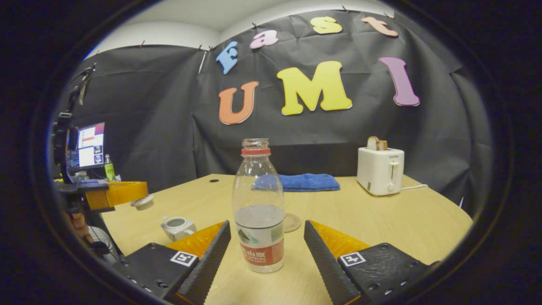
depth of point <350, 105>
Give it in centimetres. No need to be exact. Write numbers in words. Sixty-three centimetres
depth of point <240, 106>
Give it in centimetres. No need to be exact. Write numbers in words. Eighty-eight centimetres
depth of point <253, 231>
Give it in centimetres. No need to be exact. Write numbers in words. Fifteen centimetres
